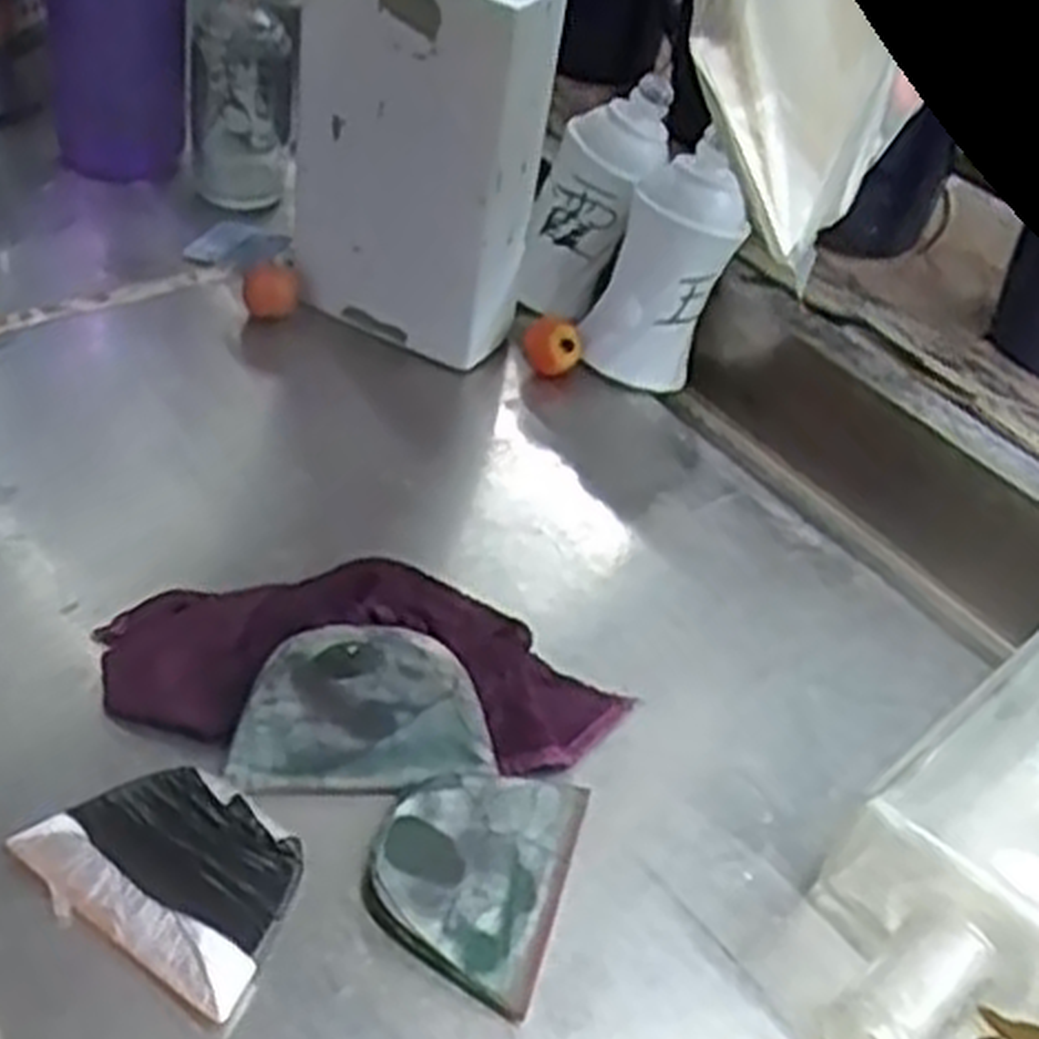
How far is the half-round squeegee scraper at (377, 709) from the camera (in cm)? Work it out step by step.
Endpoints: (225, 755), (494, 755)
Real size: about 8.9 cm
Size in the image = 494 - 225 = 269 px
Focal length: about 1260 px
Distance from the camera = focal length * real size / size in the image = 1260 * 8.9 / 269 = 41.7 cm
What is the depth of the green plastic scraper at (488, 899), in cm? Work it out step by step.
Endpoints: (560, 779), (492, 1010)
Real size: about 7.5 cm
Size in the image = sqrt((560 - 492)^2 + (1010 - 779)^2) = 241 px
Distance from the camera = focal length * real size / size in the image = 1260 * 7.5 / 241 = 39.2 cm
